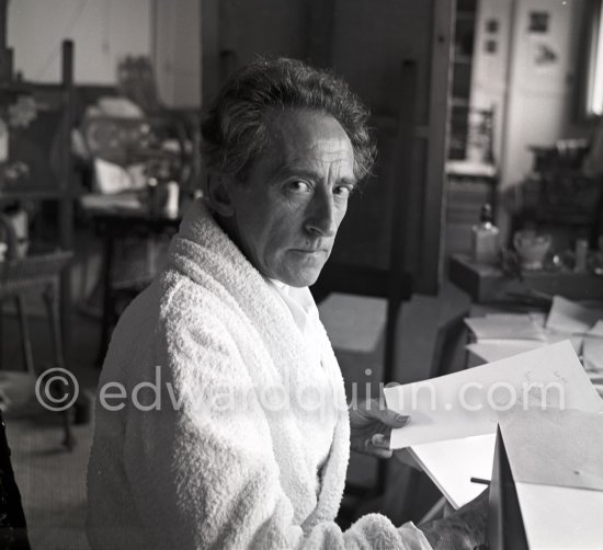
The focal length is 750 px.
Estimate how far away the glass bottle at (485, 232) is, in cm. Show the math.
Endpoints: (485, 203), (485, 263)
Actual size ≈ 12.1 cm
Apparent size = 263 - 203 = 60 px
Distance = focal length · actual size / apparent size = 750 · 12.1 / 60 = 151.2 cm
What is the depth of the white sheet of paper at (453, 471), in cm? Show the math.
Endpoints: (410, 450), (494, 450)
Actual size ≈ 9.8 cm
Apparent size = 494 - 410 = 84 px
Distance = focal length · actual size / apparent size = 750 · 9.8 / 84 = 87.5 cm
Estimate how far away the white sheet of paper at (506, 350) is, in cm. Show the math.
Endpoints: (468, 354), (545, 344)
Actual size ≈ 10.4 cm
Apparent size = √((545 - 468)² + (354 - 344)²) = 78 px
Distance = focal length · actual size / apparent size = 750 · 10.4 / 78 = 100.0 cm
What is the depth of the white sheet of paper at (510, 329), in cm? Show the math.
Endpoints: (467, 327), (540, 327)
Actual size ≈ 10.6 cm
Apparent size = 540 - 467 = 73 px
Distance = focal length · actual size / apparent size = 750 · 10.6 / 73 = 108.9 cm
